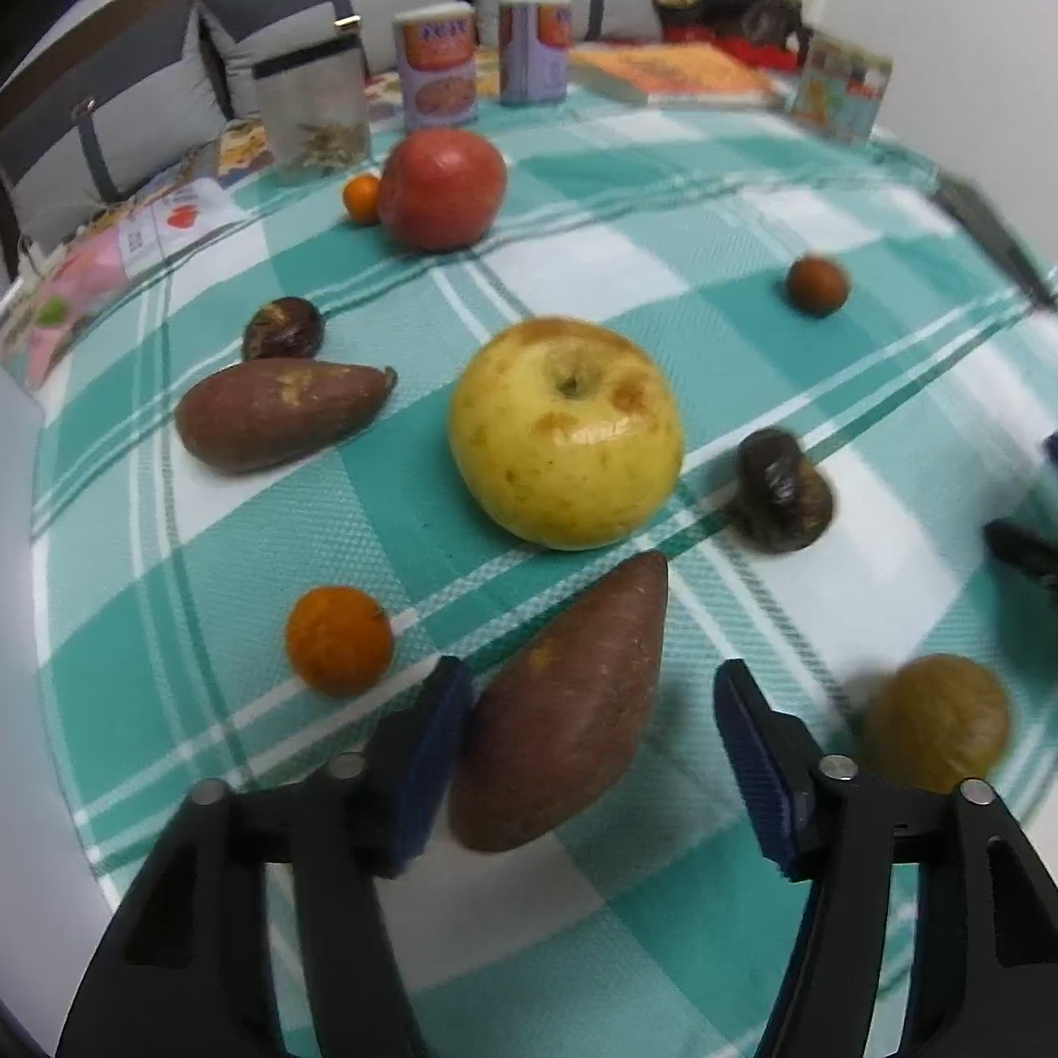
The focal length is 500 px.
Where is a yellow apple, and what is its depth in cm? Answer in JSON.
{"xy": [566, 431], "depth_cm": 11.7}
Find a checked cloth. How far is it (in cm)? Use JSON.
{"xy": [679, 268], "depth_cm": 21.9}
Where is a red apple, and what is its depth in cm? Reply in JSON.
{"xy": [441, 190], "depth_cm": 17.7}
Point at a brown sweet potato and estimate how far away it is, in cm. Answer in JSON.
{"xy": [566, 709], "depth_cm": 9.9}
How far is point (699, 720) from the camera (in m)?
0.136
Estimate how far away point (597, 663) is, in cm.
10.6
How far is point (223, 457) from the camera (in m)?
0.145
